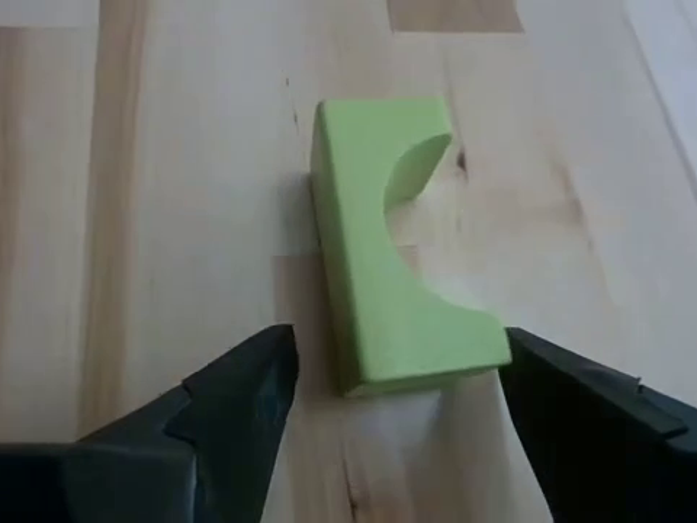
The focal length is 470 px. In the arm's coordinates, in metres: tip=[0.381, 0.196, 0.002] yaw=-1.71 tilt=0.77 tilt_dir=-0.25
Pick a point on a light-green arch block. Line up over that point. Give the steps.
Light-green arch block: at (384, 247)
Where the gripper would land: (400, 343)
Error right in the image ≈ -0.009 m
Error up in the image ≈ 0.012 m
Image right, in the arm's axes = (cos(yaw), sin(yaw)) = (cos(-1.71), sin(-1.71)) = (-0.139, -0.990)
Image up, in the arm's axes = (-sin(yaw), cos(yaw)) = (0.990, -0.139)
Move = error right × image right + error up × image up = -0.009 × (-0.139, -0.990) + 0.012 × (0.990, -0.139) = (0.013, 0.007) m
New position = tip + move = (0.381, 0.196) + (0.013, 0.007) = (0.394, 0.203) m
Distance to move = √(0.013² + 0.007²) = 0.015 m
Lined up before the move (within 0.02 m)? 0.015 < 0.02, so yes
